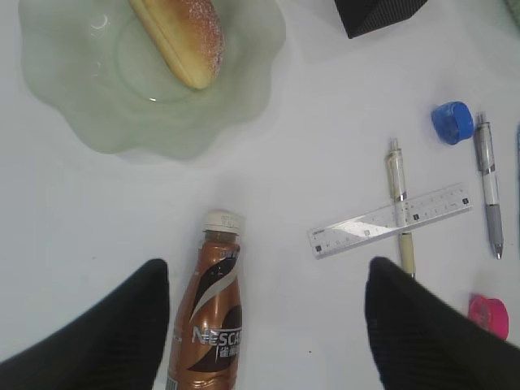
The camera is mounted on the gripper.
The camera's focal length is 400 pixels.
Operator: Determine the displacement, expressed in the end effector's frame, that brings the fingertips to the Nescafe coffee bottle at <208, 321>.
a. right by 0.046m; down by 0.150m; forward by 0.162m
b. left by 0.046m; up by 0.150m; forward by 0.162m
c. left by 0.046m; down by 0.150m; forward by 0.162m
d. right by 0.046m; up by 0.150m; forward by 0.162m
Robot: c
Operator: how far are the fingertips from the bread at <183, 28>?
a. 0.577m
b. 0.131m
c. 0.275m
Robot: c
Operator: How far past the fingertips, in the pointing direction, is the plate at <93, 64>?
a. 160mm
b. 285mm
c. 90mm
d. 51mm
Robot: b
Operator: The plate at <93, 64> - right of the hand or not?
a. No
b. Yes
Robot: a
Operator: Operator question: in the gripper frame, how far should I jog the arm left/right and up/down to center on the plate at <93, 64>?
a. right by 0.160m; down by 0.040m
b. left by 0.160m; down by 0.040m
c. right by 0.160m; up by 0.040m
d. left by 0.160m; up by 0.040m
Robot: d
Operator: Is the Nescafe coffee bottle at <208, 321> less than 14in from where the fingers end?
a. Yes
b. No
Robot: a
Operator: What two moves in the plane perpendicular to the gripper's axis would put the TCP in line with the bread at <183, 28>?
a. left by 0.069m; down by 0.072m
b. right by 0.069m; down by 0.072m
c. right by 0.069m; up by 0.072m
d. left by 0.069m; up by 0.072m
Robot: d
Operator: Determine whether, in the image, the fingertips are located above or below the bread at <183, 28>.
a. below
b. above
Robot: a
